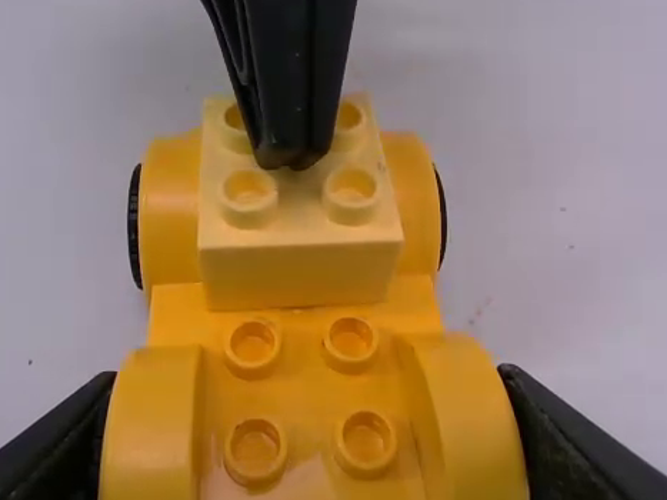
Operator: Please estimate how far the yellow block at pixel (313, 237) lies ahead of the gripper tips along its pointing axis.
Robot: 0.5 centimeters.
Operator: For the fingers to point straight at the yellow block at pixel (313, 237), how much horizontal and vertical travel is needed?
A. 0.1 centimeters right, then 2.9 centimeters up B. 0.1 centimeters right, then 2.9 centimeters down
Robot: A. 0.1 centimeters right, then 2.9 centimeters up
